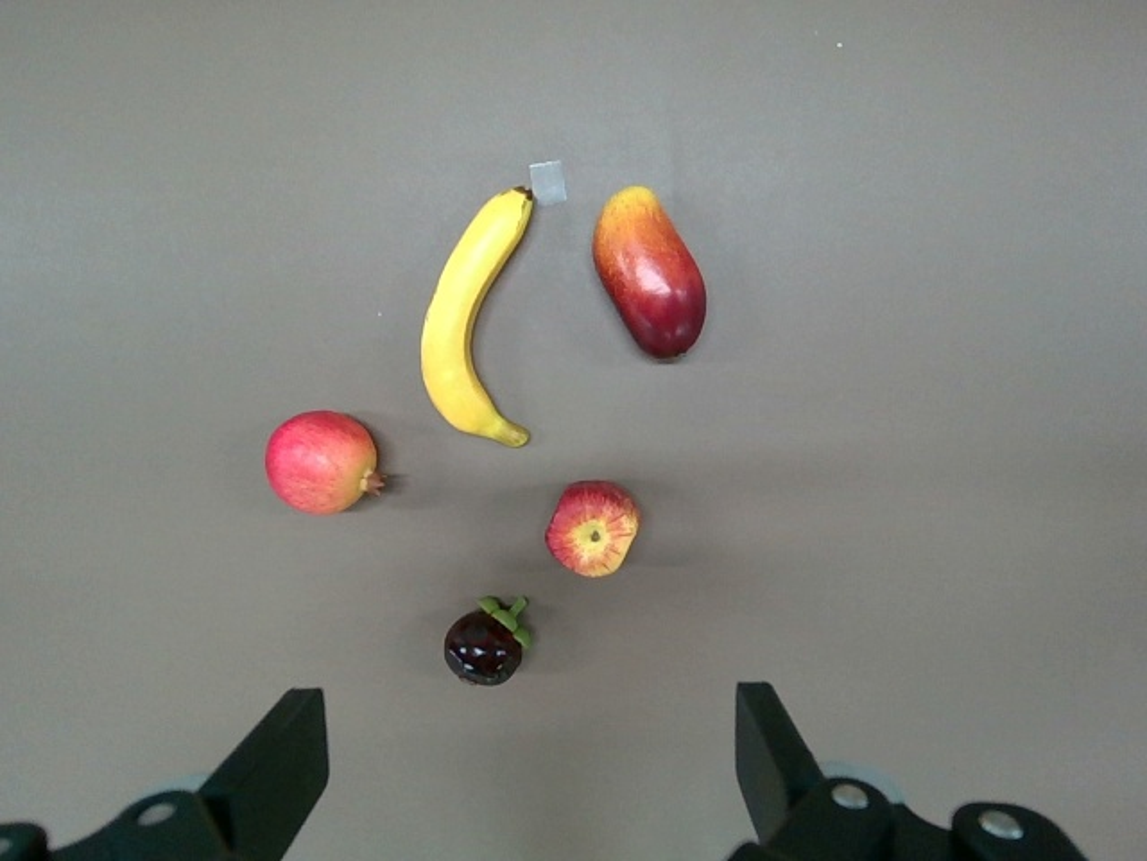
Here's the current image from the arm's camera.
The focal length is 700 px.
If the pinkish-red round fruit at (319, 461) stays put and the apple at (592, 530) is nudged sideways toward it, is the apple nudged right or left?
Left.
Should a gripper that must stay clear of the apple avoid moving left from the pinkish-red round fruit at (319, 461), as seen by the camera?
No.
